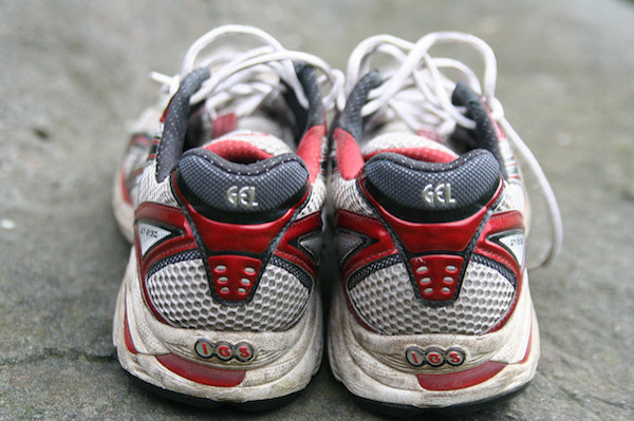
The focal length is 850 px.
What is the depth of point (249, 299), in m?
0.327
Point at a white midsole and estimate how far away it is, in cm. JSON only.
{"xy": [261, 372], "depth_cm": 33.8}
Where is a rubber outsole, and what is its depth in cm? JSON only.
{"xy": [215, 403], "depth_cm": 33.6}
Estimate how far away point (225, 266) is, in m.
0.321
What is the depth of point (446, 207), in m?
0.314
